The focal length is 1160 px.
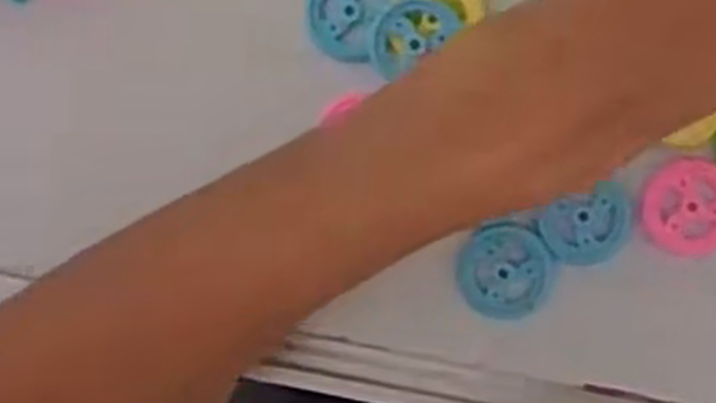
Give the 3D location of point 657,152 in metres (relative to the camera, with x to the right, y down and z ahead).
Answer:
(0.092, -0.015, 0.352)

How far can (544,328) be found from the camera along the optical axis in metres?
0.37

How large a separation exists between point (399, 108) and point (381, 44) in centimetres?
6.8

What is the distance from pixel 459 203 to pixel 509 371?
0.336ft

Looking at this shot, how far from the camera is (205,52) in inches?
17.16

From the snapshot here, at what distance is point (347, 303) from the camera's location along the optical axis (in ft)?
1.25

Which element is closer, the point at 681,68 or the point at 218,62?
the point at 681,68

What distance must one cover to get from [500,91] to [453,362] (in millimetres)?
121

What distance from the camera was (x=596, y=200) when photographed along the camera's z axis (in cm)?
35.7

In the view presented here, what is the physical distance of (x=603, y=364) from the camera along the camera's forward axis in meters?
0.36

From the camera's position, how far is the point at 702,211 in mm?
352

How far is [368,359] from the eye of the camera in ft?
1.24

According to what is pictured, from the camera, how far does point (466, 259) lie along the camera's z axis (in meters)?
0.37

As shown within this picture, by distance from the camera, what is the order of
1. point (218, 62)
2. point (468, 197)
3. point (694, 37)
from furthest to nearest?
point (218, 62), point (468, 197), point (694, 37)

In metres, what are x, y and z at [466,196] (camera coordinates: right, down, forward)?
(0.027, -0.001, 0.288)

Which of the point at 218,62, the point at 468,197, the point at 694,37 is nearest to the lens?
the point at 694,37

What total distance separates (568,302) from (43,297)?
0.16 meters

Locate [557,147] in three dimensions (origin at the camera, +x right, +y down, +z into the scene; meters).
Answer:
(0.048, -0.013, 0.278)

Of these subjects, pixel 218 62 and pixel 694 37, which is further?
pixel 218 62

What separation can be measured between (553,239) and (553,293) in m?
0.02

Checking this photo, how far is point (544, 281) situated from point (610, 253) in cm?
2.3

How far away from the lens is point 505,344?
14.61 inches
